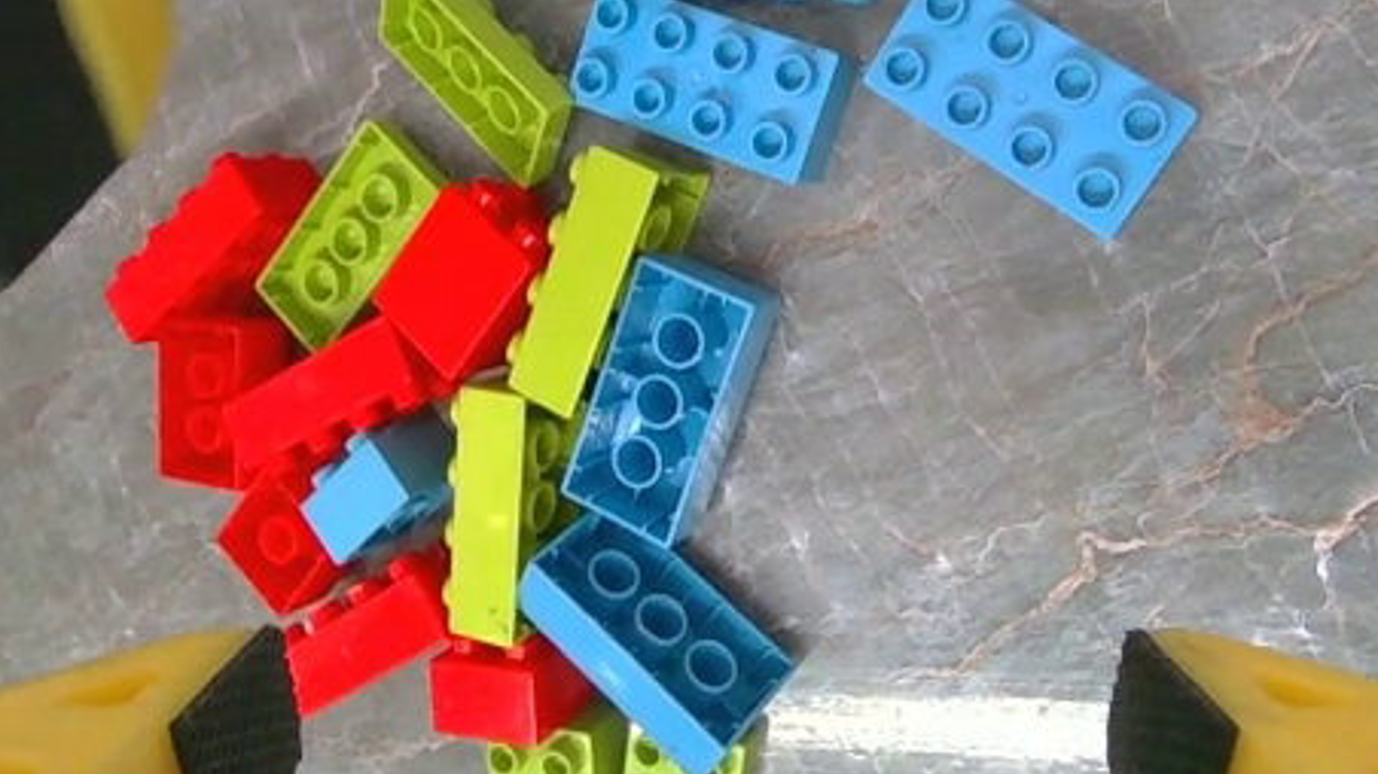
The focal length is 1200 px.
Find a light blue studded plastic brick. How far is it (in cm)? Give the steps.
Pixel: (977, 68)
Edge pixels: (901, 21), (1153, 175)
Span in the image = √((1153 − 901)² + (175 − 21)²) = 295 px
Real span ≈ 6.2 cm
Distance = focal length × real span / span in the image = 1200 × 6.2 / 295 = 25.2 cm
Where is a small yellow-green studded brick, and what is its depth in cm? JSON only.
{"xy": [333, 257], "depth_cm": 33.9}
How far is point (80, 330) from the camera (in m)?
0.393
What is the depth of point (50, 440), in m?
0.402
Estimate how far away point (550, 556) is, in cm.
29.1
